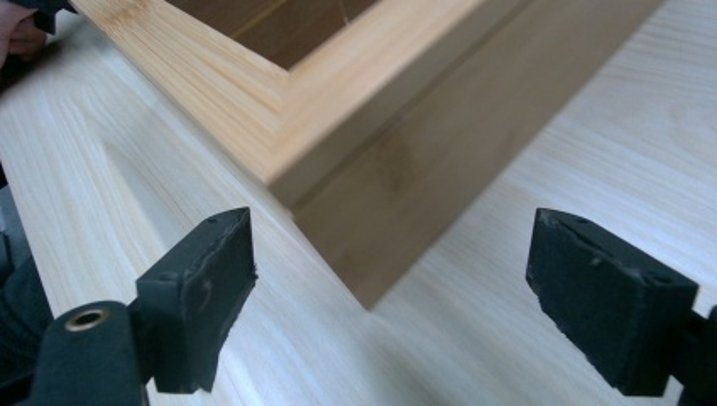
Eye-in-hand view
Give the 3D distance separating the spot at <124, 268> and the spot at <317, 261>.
10.7 centimetres.

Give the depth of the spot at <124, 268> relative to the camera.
18.8 centimetres.

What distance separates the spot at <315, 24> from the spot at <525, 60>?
8.4 centimetres.

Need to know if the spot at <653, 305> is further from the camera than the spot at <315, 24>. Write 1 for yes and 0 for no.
0

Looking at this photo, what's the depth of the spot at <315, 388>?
13.3 centimetres.

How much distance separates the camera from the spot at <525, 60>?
11.9 centimetres.

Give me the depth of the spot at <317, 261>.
16.0 centimetres.

